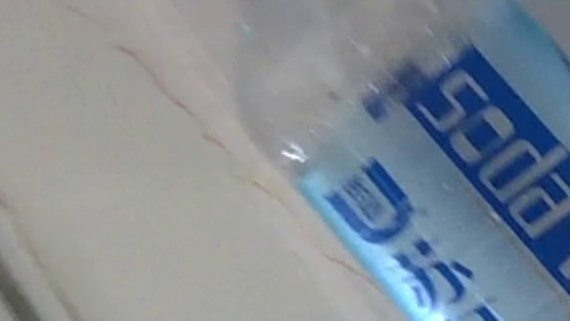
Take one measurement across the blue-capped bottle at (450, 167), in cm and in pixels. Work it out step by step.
Physical size ≈ 5.2 cm
Opposite edges: (355, 253), (567, 63)
Apparent size = √((567 - 355)² + (253 - 63)²) = 285 px
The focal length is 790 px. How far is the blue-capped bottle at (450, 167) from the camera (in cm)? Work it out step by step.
Distance = focal length × physical size / apparent size = 790 × 5.2 / 285 = 14.4 cm
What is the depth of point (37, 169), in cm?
22.8
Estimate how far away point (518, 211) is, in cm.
13.5
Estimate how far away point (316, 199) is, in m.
0.152
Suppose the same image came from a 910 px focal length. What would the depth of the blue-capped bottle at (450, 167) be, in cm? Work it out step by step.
Distance = focal length × physical size / apparent size = 910 × 5.2 / 285 = 16.6 cm
